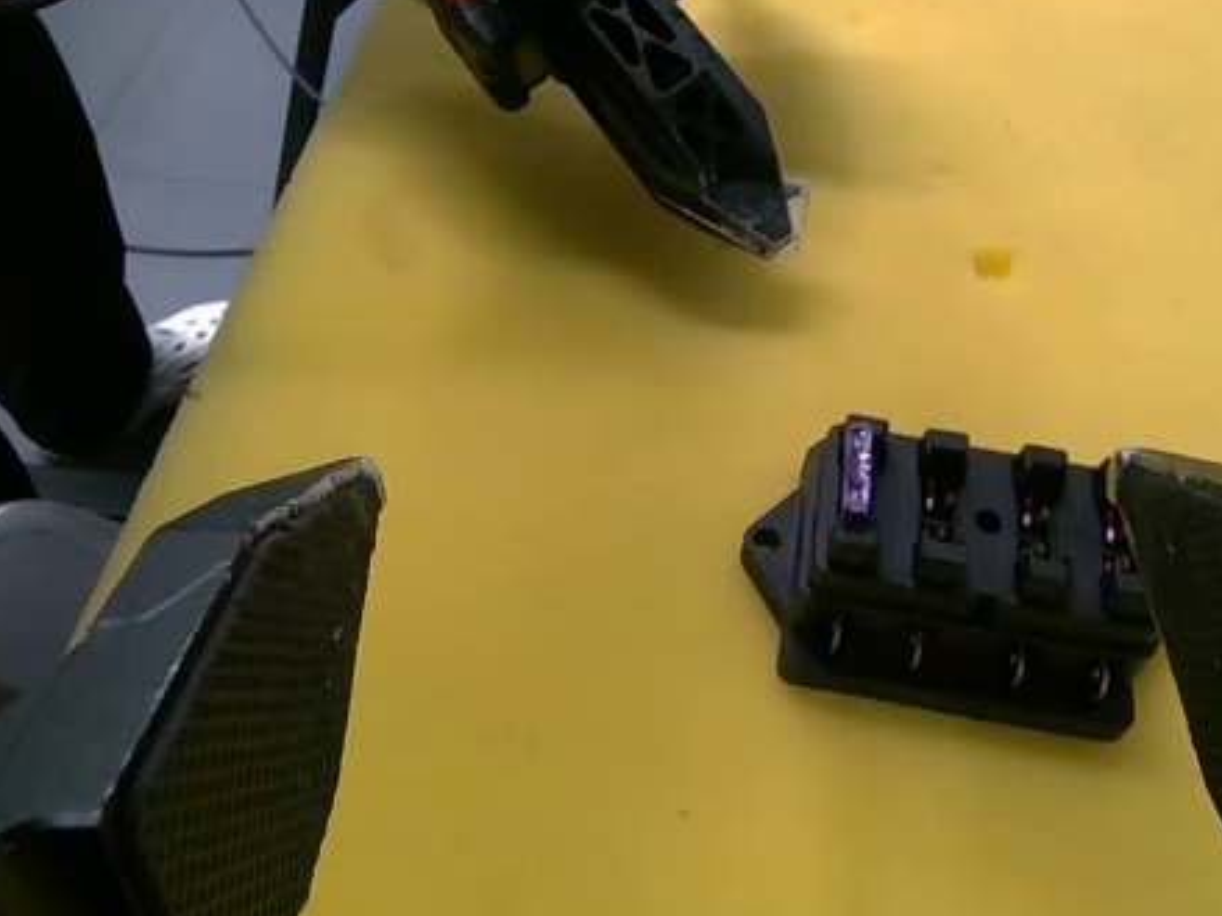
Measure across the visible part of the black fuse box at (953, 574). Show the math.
True size ~ 4.7 cm
Edge pixels: (929, 709), (976, 449)
Size in pixels = sqrt((976 - 929)**2 + (709 - 449)**2) = 264 px
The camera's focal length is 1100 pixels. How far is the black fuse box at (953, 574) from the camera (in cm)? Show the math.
Depth = focal length * true size / size in pixels = 1100 * 4.7 / 264 = 19.6 cm
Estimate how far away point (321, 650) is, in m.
0.084
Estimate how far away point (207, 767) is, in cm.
6.4
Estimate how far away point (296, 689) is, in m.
0.078
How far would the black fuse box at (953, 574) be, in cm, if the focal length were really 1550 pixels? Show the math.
Depth = focal length * true size / size in pixels = 1550 * 4.7 / 264 = 27.6 cm
